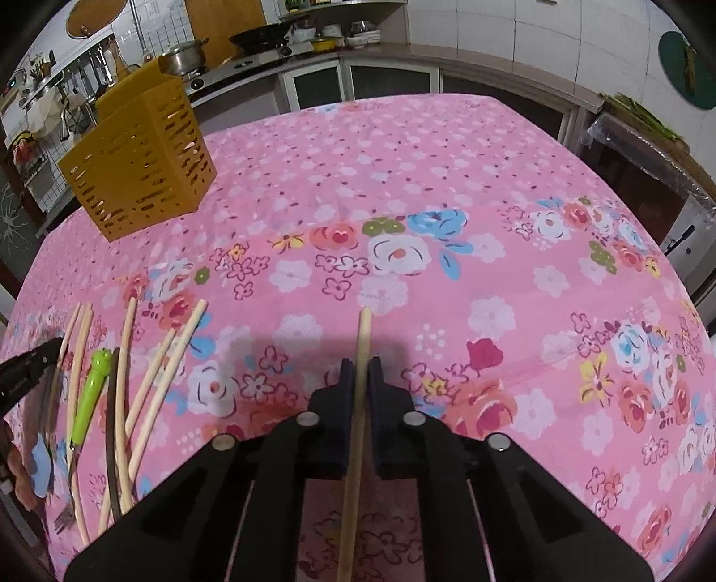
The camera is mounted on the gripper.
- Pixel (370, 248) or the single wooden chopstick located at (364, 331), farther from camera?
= pixel (370, 248)
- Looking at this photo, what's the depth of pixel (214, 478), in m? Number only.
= 0.05
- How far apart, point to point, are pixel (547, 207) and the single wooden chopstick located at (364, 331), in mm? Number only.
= 180
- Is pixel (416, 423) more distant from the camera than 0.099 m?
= no
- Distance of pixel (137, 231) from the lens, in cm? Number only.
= 22
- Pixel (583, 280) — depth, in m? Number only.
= 0.14
